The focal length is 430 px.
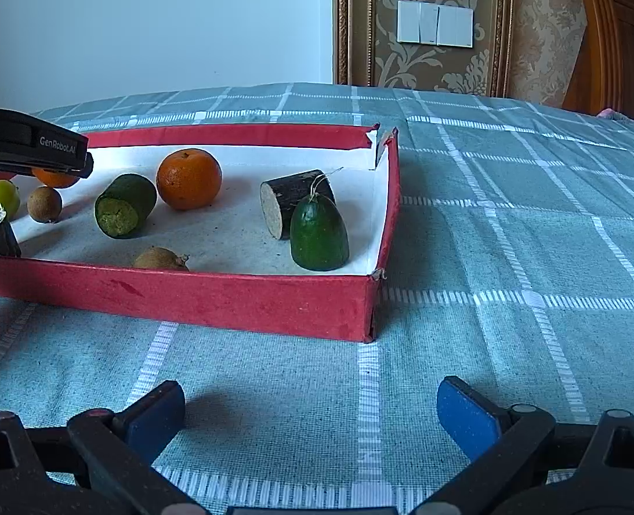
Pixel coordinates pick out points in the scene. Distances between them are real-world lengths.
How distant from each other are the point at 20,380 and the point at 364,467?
0.152m

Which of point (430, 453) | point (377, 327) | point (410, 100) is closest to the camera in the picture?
point (430, 453)

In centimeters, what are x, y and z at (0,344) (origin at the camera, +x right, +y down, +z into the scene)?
(-15.9, 4.1, 17.3)

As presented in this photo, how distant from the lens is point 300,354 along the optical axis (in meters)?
0.175

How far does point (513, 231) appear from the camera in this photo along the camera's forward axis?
260mm

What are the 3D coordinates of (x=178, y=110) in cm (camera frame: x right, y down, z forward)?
(-17.9, -19.3, 52.4)

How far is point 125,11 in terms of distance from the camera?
27.75 inches

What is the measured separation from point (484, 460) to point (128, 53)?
92.1 cm

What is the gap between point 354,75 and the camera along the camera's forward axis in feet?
2.609

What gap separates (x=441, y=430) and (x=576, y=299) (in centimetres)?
11.9

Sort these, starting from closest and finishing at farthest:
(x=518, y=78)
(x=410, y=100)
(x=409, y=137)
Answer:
1. (x=409, y=137)
2. (x=410, y=100)
3. (x=518, y=78)

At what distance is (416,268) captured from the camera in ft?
0.738

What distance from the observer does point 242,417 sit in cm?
14.7

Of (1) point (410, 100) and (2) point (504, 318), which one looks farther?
(1) point (410, 100)

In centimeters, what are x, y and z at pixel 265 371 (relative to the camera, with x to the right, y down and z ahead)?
(-2.0, 4.5, 16.7)

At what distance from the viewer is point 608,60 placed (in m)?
0.788

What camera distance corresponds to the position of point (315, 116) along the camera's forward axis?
45.7 cm

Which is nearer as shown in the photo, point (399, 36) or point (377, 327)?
point (377, 327)

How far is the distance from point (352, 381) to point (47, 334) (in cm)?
14.7

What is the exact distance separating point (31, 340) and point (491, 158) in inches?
14.86

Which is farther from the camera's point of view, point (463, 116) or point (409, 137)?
point (463, 116)

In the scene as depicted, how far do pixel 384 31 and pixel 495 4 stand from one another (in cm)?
27.2

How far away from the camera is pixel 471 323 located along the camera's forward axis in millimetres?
188
